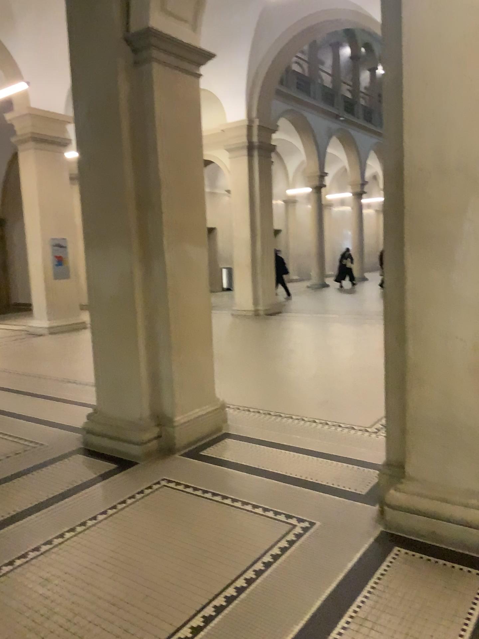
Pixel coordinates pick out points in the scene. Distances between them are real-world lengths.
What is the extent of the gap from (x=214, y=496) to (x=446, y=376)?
5.41 ft

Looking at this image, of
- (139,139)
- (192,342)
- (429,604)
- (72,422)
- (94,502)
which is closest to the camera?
(429,604)

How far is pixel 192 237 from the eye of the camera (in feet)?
14.1

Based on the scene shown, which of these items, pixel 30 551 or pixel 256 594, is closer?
pixel 256 594

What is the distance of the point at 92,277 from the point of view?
4418 mm

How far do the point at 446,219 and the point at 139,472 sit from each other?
269 centimetres

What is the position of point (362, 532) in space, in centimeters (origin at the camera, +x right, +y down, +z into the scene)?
(69, 122, 296)

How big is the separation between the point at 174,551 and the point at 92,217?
8.69 ft

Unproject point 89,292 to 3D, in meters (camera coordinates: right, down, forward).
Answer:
(-1.24, -0.17, 4.43)

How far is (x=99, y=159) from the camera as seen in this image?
165 inches

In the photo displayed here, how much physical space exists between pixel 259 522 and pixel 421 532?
897 mm

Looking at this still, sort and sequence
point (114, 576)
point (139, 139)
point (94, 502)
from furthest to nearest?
point (139, 139)
point (94, 502)
point (114, 576)

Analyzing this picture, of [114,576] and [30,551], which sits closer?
[114,576]

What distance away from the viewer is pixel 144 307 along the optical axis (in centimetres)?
418

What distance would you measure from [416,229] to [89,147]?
265 centimetres

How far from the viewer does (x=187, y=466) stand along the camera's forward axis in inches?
156

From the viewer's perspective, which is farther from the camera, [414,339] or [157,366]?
[157,366]

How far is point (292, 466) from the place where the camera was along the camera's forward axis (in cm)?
389

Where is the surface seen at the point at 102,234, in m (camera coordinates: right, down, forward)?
(-1.10, -0.63, 4.28)

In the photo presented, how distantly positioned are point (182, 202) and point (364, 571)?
113 inches

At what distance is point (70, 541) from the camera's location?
296 cm

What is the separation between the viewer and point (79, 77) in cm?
418

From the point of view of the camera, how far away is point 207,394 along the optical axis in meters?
4.68
